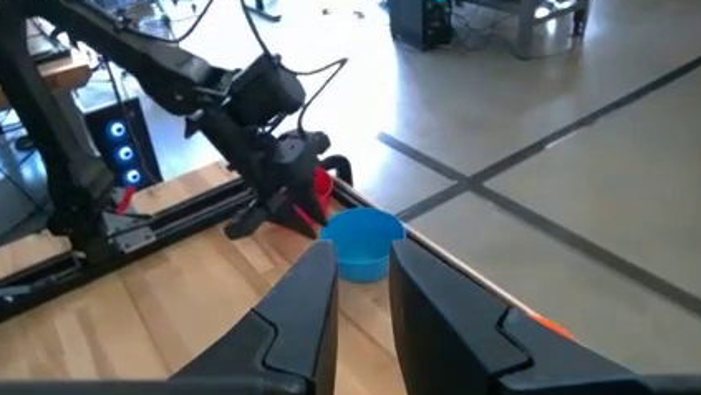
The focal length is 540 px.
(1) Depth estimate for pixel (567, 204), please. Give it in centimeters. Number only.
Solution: 226.5
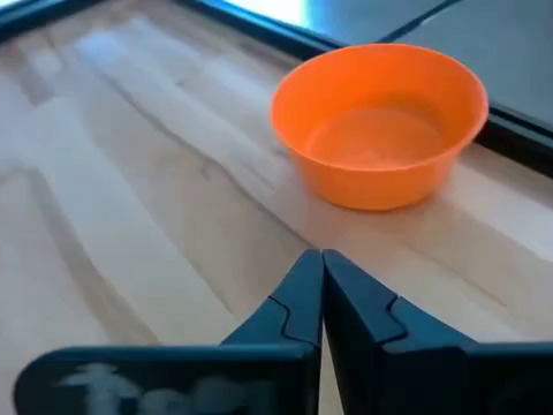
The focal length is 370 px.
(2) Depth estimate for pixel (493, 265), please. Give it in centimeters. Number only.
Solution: 18.5
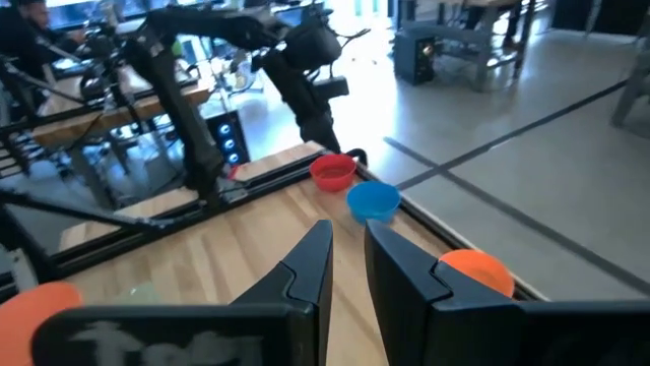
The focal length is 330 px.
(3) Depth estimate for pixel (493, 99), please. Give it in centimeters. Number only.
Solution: 319.6
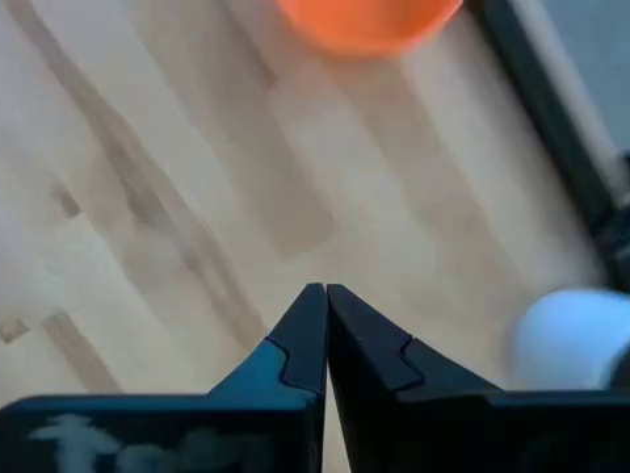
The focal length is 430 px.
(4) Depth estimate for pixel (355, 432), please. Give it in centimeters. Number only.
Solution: 8.1
